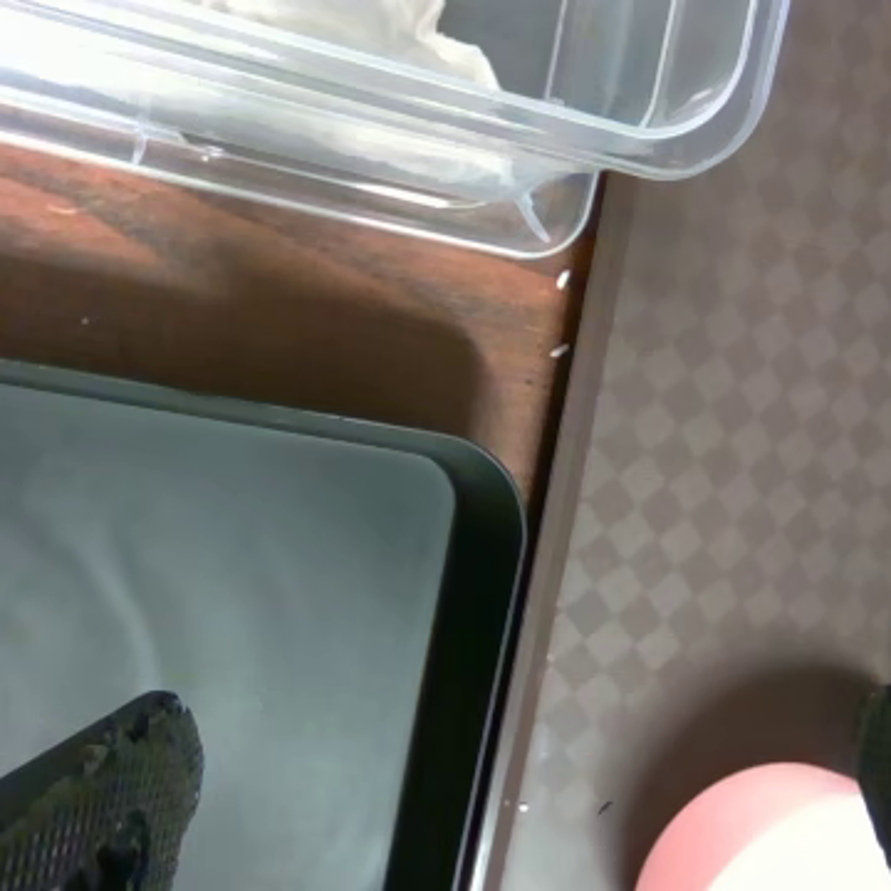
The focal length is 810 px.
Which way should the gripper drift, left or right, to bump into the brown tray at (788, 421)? right
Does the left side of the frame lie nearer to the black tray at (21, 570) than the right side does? yes
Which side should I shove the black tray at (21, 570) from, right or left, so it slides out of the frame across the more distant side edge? left
